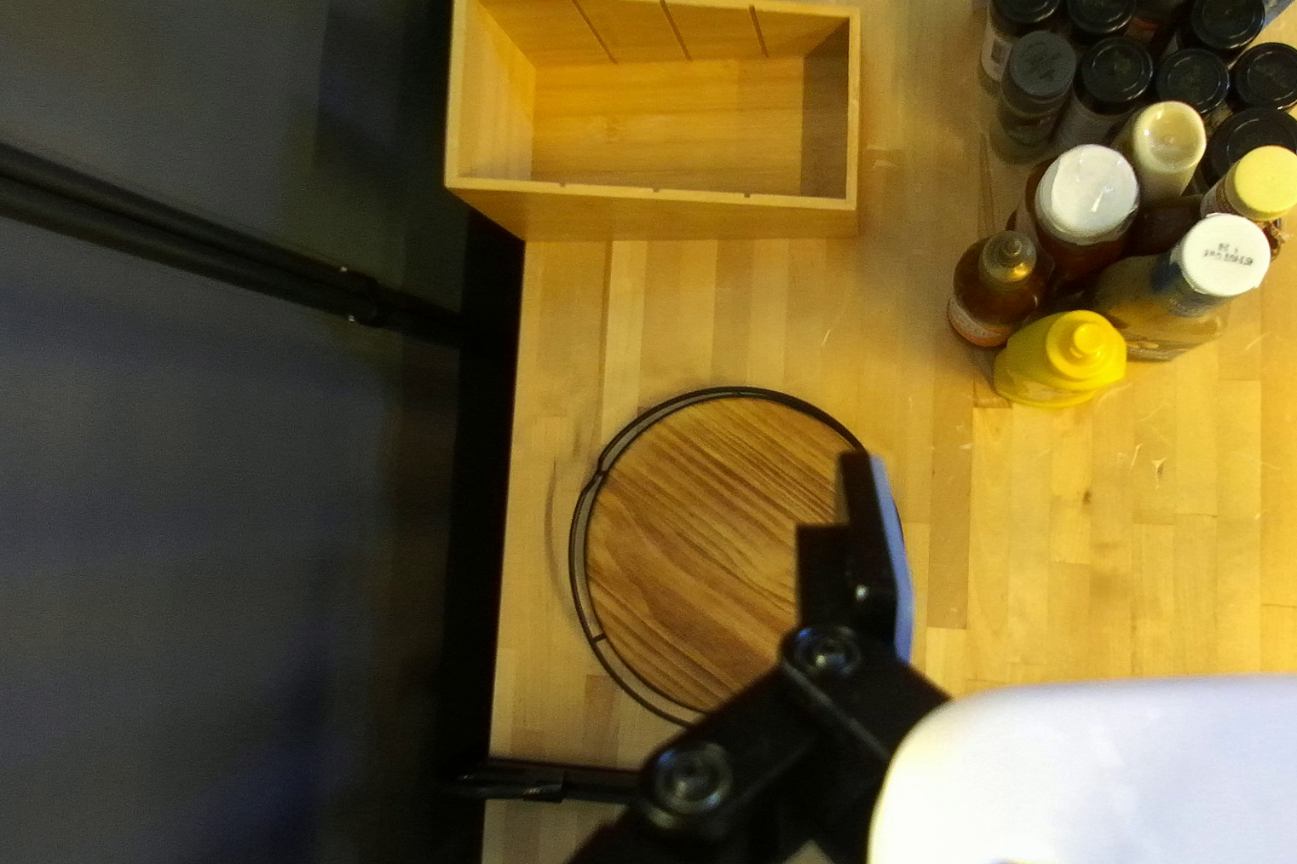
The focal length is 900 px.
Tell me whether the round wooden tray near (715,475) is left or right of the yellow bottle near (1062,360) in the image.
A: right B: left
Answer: B
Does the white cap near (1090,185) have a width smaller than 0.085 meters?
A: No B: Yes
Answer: B
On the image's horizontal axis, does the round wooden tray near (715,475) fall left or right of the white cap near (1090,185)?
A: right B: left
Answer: B
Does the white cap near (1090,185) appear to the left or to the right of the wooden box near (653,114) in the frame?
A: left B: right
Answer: B
